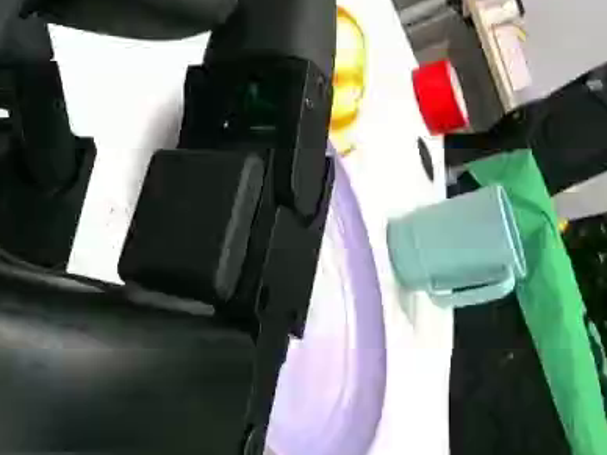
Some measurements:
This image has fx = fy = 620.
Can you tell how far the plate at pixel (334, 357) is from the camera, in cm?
The depth is 34.3 centimeters.
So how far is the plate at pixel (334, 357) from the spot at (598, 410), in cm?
They're about 70.7 centimeters apart.
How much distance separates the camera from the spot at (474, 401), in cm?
Looks like 91.8 centimeters.
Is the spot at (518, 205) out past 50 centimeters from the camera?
Yes
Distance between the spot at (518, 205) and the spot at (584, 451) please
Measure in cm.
I'd say 46.3 centimeters.
